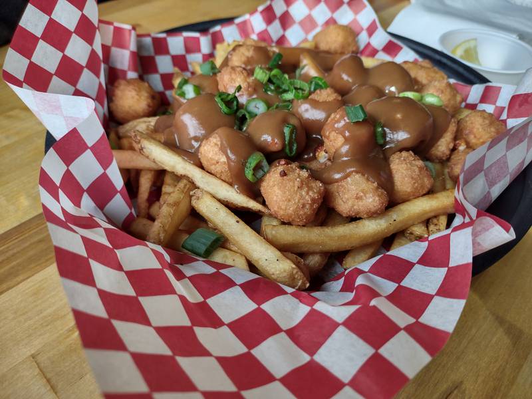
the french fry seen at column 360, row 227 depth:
24 cm.
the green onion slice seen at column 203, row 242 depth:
25 cm.
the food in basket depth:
27 cm.
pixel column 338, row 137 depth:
25 cm.
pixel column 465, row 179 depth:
24 cm.
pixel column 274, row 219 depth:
25 cm.
